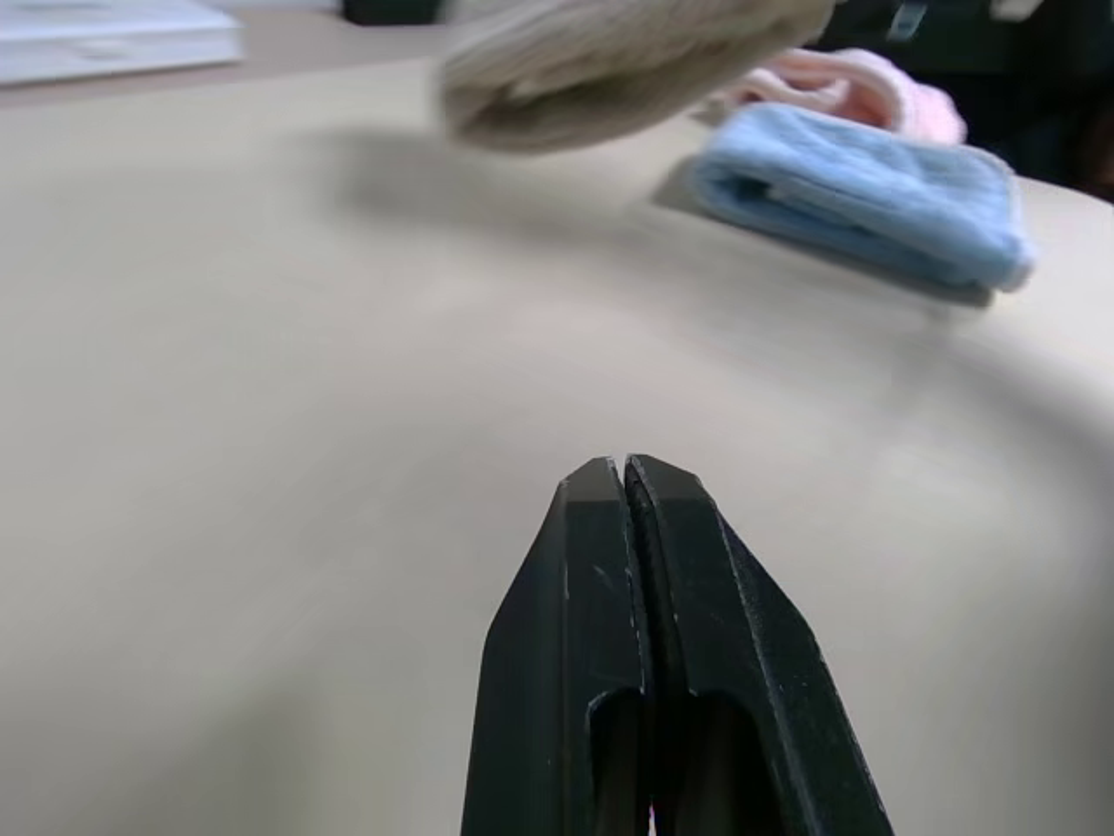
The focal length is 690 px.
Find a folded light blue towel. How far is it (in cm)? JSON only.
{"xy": [871, 194], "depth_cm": 34.1}
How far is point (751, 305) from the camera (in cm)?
29.7
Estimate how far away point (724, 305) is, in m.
0.29
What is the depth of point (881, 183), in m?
0.35
